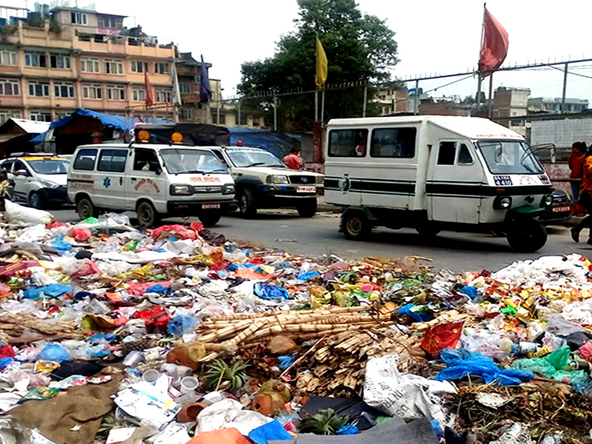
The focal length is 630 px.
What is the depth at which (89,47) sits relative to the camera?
59886mm

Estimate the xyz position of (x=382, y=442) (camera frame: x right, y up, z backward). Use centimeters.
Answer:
(46, -116, -332)

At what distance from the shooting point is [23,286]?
726 cm

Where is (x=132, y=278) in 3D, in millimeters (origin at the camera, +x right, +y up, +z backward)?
(-1964, -683, -7723)

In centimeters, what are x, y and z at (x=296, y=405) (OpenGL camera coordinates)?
(0, -114, -396)

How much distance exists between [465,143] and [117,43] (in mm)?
57440

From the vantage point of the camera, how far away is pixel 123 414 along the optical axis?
3850 mm

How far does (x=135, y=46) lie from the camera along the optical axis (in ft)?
203

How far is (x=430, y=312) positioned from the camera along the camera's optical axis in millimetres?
5691

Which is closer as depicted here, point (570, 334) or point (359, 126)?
point (570, 334)

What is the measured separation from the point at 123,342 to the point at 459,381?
109 inches

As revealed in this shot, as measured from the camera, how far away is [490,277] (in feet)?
22.7

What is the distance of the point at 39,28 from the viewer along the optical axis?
58.4 meters

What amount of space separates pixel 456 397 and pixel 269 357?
4.66 ft

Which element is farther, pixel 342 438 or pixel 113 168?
pixel 113 168

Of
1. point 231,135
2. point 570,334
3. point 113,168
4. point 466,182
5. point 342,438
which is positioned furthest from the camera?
point 231,135

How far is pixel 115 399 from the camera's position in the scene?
13.1ft

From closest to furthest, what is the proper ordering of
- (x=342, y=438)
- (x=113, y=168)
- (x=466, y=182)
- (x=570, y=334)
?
(x=342, y=438) < (x=570, y=334) < (x=466, y=182) < (x=113, y=168)

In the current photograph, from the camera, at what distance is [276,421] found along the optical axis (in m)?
3.51

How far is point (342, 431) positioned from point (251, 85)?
37.5 meters

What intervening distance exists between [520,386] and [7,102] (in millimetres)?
59833

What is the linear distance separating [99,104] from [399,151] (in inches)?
2181

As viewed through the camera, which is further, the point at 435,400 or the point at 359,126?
the point at 359,126
